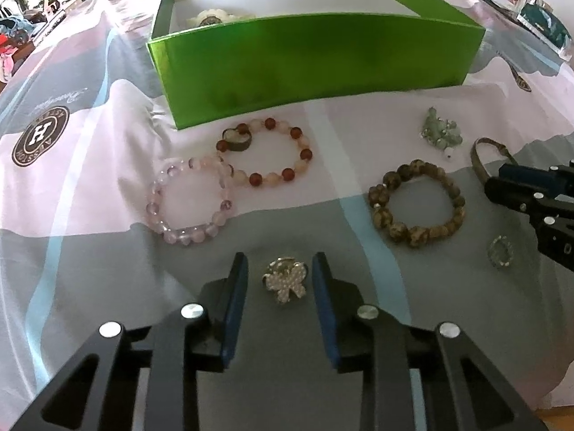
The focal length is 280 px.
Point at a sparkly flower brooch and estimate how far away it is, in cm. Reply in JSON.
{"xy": [285, 278], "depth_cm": 12.8}
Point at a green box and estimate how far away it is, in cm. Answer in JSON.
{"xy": [314, 57], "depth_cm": 16.8}
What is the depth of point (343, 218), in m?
0.152
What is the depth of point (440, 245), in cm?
14.1
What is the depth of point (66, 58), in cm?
29.1
